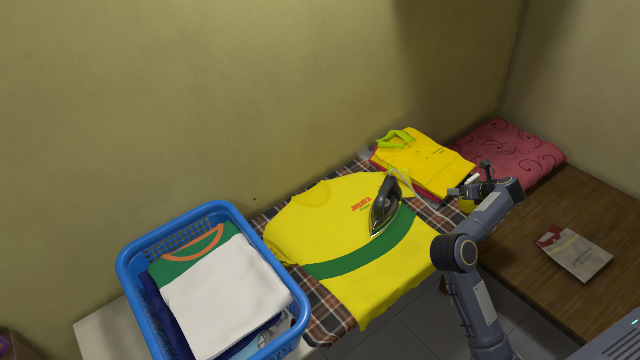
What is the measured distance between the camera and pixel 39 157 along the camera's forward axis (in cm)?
108.3

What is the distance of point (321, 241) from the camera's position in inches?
61.72

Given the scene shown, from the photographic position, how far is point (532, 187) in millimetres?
2175

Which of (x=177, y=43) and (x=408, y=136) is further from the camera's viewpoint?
(x=408, y=136)

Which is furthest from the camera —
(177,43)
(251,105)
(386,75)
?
(386,75)

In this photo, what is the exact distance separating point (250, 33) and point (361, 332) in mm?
1471

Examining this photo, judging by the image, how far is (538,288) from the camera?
1770 mm

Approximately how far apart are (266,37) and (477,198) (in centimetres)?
82.3

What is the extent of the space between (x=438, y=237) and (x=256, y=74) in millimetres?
759

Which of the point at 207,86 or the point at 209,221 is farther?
the point at 209,221

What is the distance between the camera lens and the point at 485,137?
7.561 ft

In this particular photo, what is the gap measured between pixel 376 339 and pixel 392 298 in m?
0.692

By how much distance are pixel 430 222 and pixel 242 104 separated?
32.28 inches

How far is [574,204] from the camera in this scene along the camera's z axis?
207.2cm

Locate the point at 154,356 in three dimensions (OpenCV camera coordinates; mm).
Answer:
(-433, 462, 1093)

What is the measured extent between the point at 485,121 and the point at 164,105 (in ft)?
6.349

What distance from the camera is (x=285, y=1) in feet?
4.165

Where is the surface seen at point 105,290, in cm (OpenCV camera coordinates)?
(-74.3, 38.3, 144.8)

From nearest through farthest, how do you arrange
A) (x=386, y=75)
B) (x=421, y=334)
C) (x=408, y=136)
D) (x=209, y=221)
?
(x=209, y=221) → (x=386, y=75) → (x=408, y=136) → (x=421, y=334)

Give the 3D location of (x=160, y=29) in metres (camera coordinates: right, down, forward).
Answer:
(-0.417, -0.394, 1.094)

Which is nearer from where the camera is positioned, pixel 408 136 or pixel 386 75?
pixel 386 75

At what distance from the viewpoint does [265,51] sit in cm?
132.1

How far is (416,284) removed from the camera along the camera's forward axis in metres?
1.478
